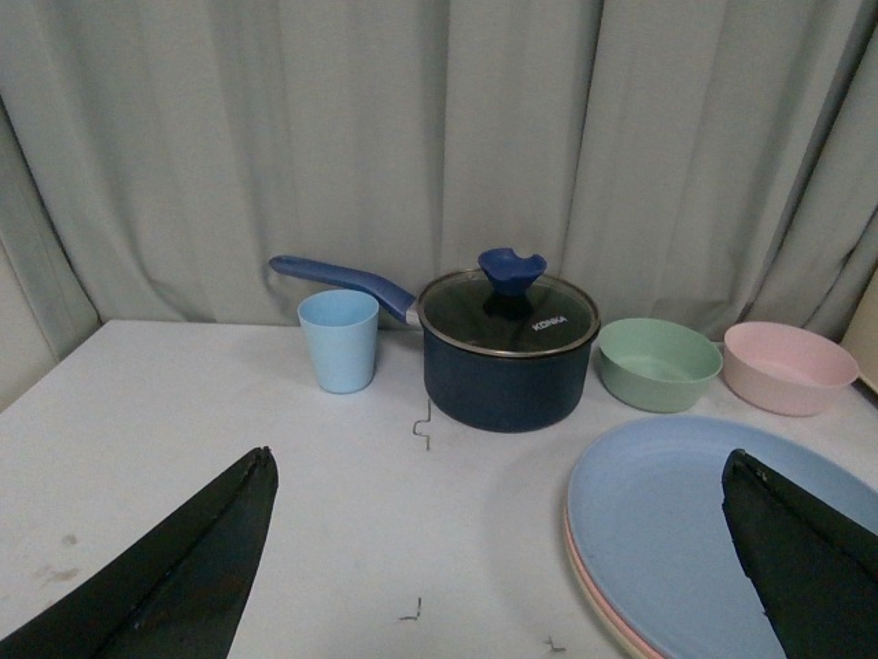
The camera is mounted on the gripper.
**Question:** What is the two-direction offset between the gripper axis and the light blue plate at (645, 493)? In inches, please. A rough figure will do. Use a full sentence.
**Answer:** To line the gripper up with the light blue plate, it should move 6 inches to the right and 10 inches down.

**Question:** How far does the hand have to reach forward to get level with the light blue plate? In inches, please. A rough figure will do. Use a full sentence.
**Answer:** The axial distance from the jaws to the light blue plate is 9 inches.

